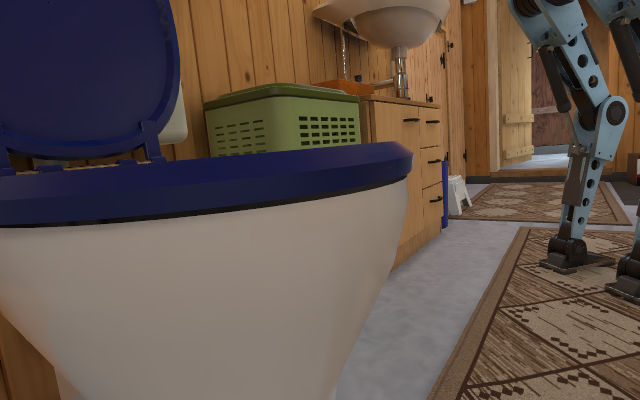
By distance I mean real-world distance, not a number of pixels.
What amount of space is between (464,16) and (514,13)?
2261 mm

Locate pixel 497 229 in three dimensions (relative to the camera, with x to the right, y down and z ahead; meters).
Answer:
(0.782, 0.130, 1.567)

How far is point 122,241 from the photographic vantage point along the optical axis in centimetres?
18.4

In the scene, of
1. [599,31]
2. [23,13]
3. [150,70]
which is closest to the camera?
[23,13]

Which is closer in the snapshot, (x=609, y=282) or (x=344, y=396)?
(x=344, y=396)

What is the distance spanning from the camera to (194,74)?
0.88 metres

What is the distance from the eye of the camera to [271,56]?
3.605ft

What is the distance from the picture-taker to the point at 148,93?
1.959 feet

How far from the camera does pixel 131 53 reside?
581 millimetres

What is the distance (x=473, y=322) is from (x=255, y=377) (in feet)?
2.27

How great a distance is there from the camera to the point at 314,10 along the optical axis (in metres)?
1.22

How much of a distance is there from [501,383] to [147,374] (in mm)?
591

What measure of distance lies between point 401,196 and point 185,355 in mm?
177

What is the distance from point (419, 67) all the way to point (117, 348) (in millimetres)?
2208

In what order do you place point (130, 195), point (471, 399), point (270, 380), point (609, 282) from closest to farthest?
point (130, 195) → point (270, 380) → point (471, 399) → point (609, 282)

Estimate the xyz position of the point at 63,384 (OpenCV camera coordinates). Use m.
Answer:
(-0.365, 0.263, 0.506)

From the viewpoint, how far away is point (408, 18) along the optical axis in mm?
1166

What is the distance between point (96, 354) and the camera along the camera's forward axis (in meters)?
0.22

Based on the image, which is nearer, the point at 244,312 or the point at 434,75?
the point at 244,312

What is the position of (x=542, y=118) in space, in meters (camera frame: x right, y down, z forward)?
(2.723, -0.997, 4.350)

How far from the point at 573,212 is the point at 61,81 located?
49.05 inches

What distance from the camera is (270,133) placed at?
0.74 m

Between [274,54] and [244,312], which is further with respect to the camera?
[274,54]
